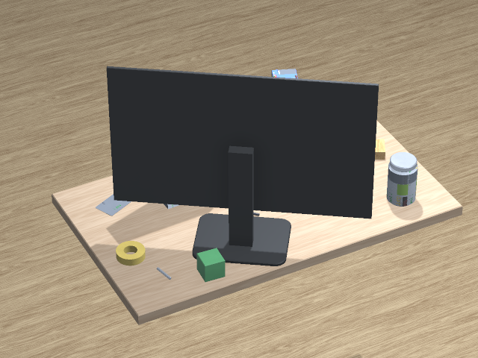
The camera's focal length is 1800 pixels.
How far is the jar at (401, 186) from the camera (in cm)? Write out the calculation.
True span ≈ 13.1 cm
Edges: (400, 206), (403, 152)
Apparent span = √((403 − 400)² + (206 − 152)²) = 54 px
Depth = focal length × true span / apparent span = 1800 × 13.1 / 54 = 436.7 cm
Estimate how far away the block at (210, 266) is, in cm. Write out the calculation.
True span ≈ 6.8 cm
Edges: (207, 250), (214, 279)
Apparent span = √((214 − 207)² + (279 − 250)²) = 30 px
Depth = focal length × true span / apparent span = 1800 × 6.8 / 30 = 408.0 cm
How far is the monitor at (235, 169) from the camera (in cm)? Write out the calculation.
True span ≈ 60.0 cm
Edges: (112, 161), (373, 178)
Apparent span = √((373 − 112)² + (178 − 161)²) = 262 px
Depth = focal length × true span / apparent span = 1800 × 60.0 / 262 = 412.2 cm
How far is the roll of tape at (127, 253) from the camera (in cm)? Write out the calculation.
True span ≈ 6.7 cm
Edges: (116, 253), (145, 253)
Apparent span = 145 − 116 = 29 px
Depth = focal length × true span / apparent span = 1800 × 6.7 / 29 = 415.9 cm
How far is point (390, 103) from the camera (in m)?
6.21
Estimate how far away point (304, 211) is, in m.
4.16
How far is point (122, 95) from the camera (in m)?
4.02
